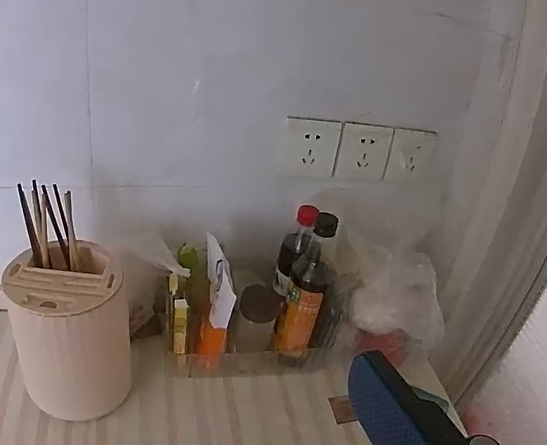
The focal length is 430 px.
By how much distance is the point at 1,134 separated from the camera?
43.2cm

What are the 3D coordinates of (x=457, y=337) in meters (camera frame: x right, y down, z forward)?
(0.308, 0.179, 0.645)

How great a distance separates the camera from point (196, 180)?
536 mm

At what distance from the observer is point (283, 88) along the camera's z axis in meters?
0.501

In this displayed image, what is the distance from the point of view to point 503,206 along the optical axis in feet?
1.752

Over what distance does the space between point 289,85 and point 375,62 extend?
11.7cm

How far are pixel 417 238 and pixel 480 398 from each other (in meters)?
0.299

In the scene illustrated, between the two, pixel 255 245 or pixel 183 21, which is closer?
pixel 183 21

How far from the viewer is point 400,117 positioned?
0.561 meters

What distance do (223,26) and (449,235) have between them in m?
0.446

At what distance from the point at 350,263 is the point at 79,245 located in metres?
0.340

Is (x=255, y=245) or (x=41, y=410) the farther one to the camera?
(x=255, y=245)

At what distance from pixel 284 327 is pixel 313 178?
197mm

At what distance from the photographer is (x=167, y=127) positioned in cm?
49.0

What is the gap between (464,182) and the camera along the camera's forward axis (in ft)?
1.999

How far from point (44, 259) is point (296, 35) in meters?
0.378

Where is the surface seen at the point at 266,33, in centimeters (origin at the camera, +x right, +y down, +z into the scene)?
(0.0, -21.2, 46.0)

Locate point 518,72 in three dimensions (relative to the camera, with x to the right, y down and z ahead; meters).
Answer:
(0.337, -0.190, 0.486)

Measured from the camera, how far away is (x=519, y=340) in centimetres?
57.8

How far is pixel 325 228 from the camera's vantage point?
495mm
